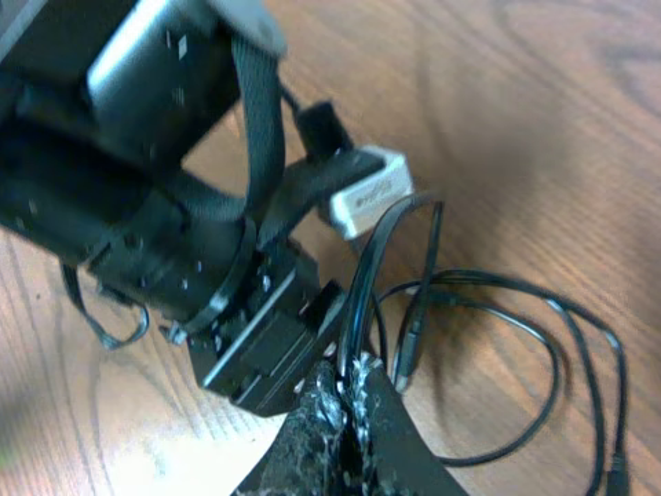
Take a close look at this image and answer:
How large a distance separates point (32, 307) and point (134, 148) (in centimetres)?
36.6

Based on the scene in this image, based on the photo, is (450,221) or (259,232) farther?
(450,221)

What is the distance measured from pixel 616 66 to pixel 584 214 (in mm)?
129

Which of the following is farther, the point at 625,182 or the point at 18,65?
the point at 625,182

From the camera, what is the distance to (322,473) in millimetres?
67

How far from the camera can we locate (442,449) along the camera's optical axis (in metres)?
0.28

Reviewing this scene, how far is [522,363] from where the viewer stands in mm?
279

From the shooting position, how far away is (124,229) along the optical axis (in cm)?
16.2

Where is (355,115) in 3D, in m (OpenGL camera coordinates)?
(0.023, 0.117, -0.392)

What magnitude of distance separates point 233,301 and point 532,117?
27.6 cm

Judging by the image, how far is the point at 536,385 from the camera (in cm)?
27.2

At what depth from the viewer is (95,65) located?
0.414 feet

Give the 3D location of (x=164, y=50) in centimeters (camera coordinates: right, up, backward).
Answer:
(-4.7, 5.6, -12.5)

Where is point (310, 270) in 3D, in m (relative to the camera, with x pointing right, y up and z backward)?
(-0.009, -0.010, -0.196)

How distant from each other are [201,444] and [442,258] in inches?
8.63

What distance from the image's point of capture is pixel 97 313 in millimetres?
396

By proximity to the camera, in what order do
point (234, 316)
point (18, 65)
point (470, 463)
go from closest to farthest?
point (18, 65) < point (234, 316) < point (470, 463)

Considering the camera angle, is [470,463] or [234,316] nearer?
[234,316]

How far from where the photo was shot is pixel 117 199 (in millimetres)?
162

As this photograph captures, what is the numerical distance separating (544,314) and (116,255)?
25.1 cm

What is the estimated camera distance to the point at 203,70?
132mm

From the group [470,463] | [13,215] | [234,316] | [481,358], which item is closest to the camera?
[13,215]

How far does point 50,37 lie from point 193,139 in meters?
0.05
